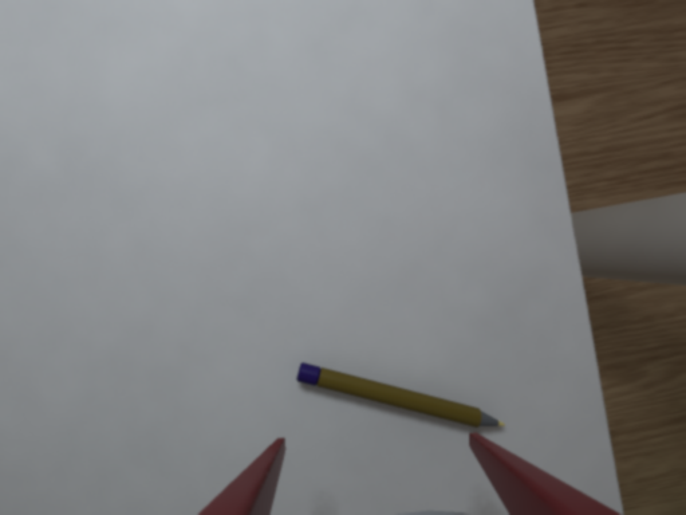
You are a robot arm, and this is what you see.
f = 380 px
- Tell me how far into the scene the pen at (x=394, y=396) sits, measured from the camera. Tell me briefly.
- 187 millimetres, roughly.
- What is the true 3D distance from the pen at (x=394, y=396) to the spot at (x=314, y=272)? Tell me briefly.
- Approximately 74 millimetres.
- the spot at (x=578, y=462) or the spot at (x=631, y=435) nearer to camera
Tell me briefly.
- That's the spot at (x=578, y=462).
- How far are the spot at (x=477, y=173) and the spot at (x=350, y=429) from each other? Tell me briefly.
- About 150 millimetres, straight-line.
- For this image, determine the depth of the spot at (x=314, y=272). Tell me briefly.
- 195 millimetres.
- What distance separates the spot at (x=477, y=173) from the camera? Tell me briefly.
- Close to 197 millimetres.
